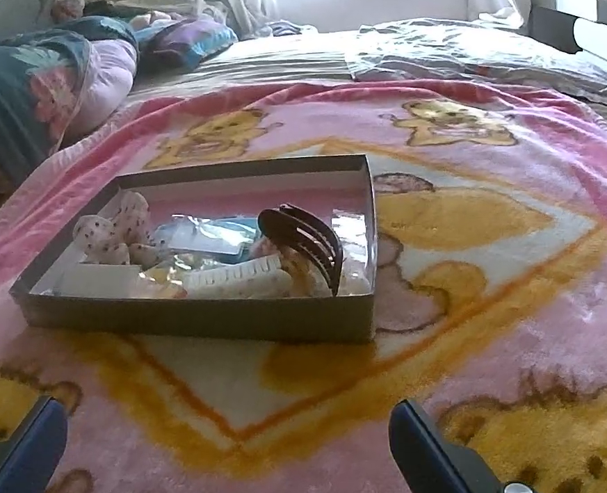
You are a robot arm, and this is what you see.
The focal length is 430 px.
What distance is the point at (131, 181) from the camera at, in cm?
48.8 centimeters
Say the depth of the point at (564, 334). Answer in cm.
26.3 centimeters
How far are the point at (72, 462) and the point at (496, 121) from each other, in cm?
68.3 centimeters
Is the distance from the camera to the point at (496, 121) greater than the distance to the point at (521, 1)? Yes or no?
no
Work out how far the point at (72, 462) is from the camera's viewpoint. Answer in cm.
20.4 centimeters
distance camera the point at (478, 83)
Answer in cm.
72.4 centimeters
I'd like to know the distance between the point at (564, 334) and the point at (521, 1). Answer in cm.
275.5 centimeters
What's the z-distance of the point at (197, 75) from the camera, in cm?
123.0 centimeters
